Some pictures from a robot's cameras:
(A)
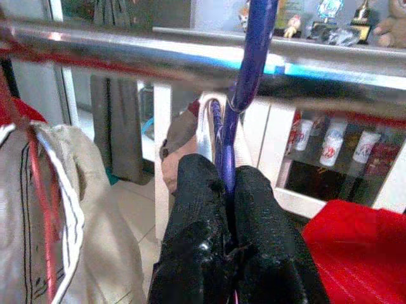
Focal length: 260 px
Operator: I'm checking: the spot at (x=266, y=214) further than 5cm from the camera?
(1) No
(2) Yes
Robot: (2)
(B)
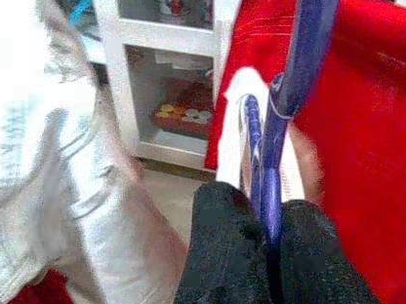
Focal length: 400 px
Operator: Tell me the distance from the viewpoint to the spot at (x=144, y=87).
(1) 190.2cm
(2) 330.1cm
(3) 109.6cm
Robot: (3)
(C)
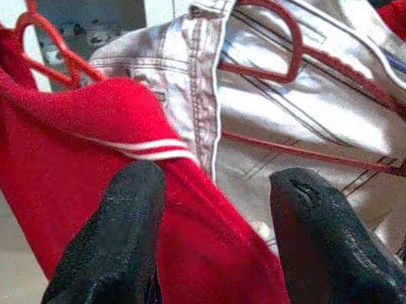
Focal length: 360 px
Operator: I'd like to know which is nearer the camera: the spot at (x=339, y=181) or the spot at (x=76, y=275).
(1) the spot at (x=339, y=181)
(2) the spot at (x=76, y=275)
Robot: (2)
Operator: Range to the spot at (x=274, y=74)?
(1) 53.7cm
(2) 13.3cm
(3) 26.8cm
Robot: (3)
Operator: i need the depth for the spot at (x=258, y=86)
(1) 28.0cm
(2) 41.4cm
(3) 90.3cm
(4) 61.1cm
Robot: (1)
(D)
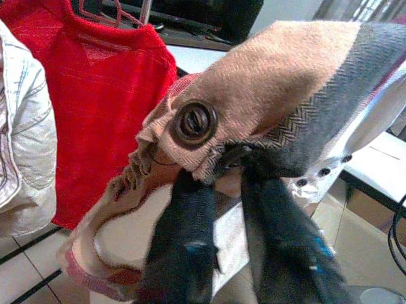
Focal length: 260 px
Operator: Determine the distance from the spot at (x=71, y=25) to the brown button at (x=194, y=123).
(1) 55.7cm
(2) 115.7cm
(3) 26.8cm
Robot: (1)
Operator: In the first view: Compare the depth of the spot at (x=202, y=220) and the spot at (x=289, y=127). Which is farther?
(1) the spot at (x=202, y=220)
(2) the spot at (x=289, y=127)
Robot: (2)
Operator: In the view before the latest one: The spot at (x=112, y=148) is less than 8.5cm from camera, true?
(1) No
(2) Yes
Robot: (1)
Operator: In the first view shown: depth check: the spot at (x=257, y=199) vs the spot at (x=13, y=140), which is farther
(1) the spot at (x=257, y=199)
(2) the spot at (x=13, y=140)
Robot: (2)
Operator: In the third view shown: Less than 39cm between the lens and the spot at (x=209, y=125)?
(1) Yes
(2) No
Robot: (1)
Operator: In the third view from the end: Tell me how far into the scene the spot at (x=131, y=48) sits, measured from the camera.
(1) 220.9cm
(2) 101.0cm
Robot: (2)
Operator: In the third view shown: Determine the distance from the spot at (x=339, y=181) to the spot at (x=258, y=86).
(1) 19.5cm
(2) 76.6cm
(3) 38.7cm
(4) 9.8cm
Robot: (4)
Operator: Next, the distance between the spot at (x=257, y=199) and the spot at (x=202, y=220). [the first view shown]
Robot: 1.9cm
